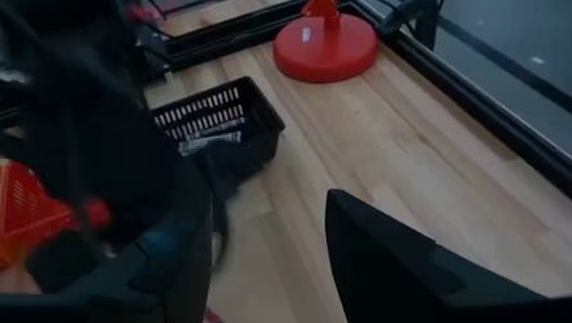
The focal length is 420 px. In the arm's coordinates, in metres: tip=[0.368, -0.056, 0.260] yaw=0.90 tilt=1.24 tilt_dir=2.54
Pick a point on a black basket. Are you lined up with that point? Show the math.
Black basket: at (220, 121)
Spot straight below the gripper: below the image
Error right in the image ≈ -0.070 m
Error up in the image ≈ 0.349 m
Image right, in the arm's axes = (cos(yaw), sin(yaw)) = (cos(0.90), sin(0.90)) = (0.622, 0.783)
Image up, in the arm's axes = (-sin(yaw), cos(yaw)) = (-0.783, 0.622)
Move = error right · image right + error up · image up = -0.070 · (0.622, 0.783) + 0.349 · (-0.783, 0.622) = (-0.317, 0.162) m
Goal = tip + move = (0.368, -0.056) + (-0.317, 0.162) = (0.051, 0.106) m
Length of the move = √((-0.317)² + 0.162²) = 0.356 m
Lined up (within 0.02 m)? 0.356 ≥ 0.02, so no
